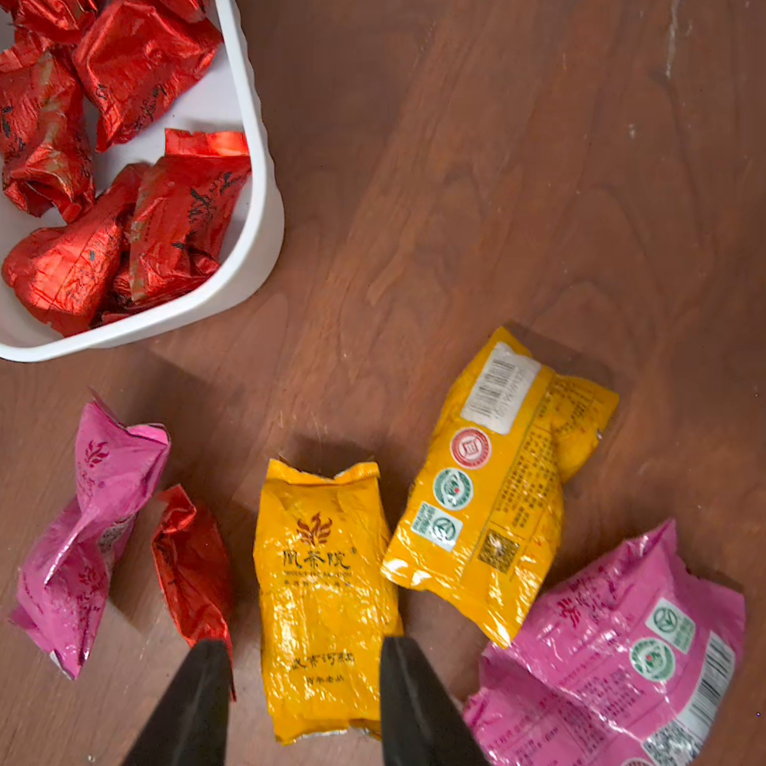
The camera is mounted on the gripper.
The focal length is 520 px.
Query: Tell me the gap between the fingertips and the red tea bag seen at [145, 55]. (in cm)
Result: Roughly 28.4 cm.
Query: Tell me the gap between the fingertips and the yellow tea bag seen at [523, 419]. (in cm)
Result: Roughly 13.4 cm.
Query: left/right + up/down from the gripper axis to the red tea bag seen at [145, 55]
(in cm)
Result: 8.9 cm to the left / 10.9 cm up.
